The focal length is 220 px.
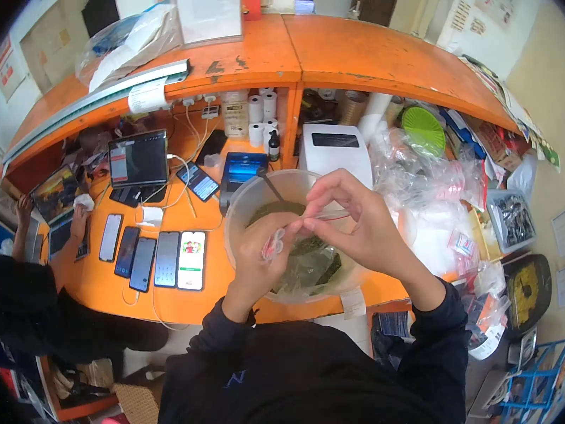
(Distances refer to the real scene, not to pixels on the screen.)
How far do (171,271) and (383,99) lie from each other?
0.787m

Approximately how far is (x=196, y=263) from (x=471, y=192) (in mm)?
928

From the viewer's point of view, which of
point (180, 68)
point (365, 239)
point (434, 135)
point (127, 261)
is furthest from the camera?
point (434, 135)

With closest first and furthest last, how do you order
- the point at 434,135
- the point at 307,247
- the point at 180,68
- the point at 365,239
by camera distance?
the point at 365,239, the point at 307,247, the point at 180,68, the point at 434,135

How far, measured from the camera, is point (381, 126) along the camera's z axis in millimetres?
667

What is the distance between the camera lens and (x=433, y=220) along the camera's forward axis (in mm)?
576

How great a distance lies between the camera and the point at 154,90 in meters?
0.296

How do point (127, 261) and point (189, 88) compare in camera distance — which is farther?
point (127, 261)

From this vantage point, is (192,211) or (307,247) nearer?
(307,247)

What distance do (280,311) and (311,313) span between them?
8.0cm

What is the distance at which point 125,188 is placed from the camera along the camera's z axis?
2.046ft

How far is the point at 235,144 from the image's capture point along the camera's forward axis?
719mm

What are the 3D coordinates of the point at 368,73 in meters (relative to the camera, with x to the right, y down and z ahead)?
(0.163, -0.267, 0.334)

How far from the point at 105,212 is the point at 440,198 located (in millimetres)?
1201

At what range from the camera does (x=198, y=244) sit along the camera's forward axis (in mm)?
571

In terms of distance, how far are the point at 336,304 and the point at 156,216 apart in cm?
58.3

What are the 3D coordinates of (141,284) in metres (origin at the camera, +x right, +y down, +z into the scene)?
(-0.408, 0.210, 0.510)

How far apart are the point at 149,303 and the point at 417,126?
1.155 m

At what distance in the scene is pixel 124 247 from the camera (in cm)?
55.0

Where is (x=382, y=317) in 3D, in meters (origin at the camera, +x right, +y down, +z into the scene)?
(0.545, 0.581, 1.010)

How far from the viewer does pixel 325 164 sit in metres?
0.520

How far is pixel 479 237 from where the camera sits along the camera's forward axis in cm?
53.7

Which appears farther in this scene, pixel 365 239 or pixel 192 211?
pixel 192 211
